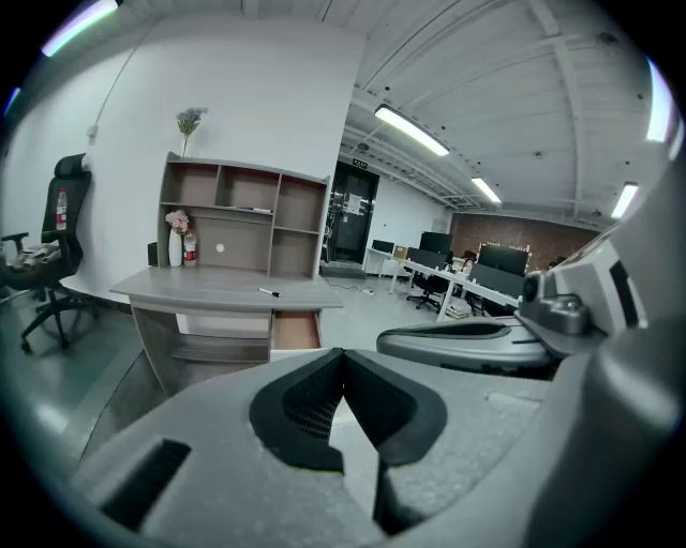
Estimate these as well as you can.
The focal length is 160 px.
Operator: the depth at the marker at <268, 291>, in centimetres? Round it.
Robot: 64 cm
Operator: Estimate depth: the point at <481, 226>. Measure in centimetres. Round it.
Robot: 420 cm
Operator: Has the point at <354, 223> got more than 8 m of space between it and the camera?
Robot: no
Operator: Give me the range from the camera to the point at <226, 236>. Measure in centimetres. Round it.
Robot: 78 cm
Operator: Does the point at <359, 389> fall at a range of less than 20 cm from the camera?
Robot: yes
